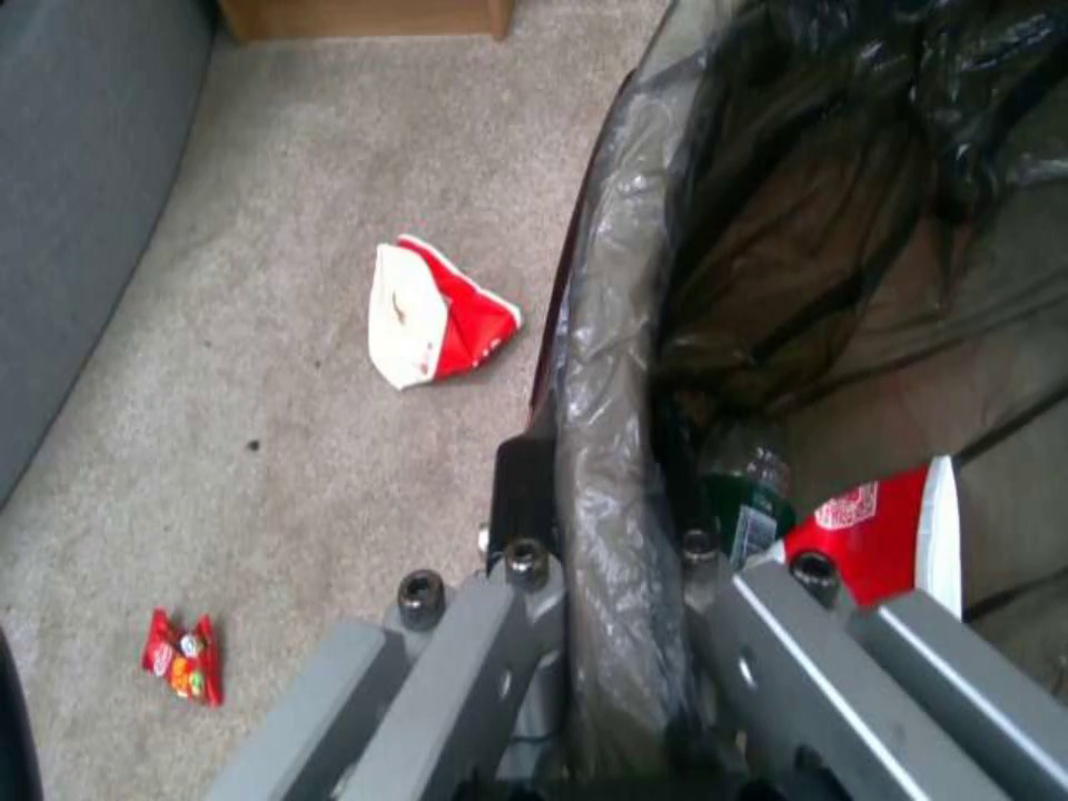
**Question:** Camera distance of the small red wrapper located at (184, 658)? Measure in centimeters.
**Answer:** About 44.7 centimeters.

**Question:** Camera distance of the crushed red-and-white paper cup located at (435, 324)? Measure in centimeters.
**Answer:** About 51.0 centimeters.

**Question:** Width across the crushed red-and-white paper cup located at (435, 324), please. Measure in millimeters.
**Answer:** About 127 millimeters.

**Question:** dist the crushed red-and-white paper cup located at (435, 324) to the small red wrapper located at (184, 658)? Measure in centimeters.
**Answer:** About 29.9 centimeters.

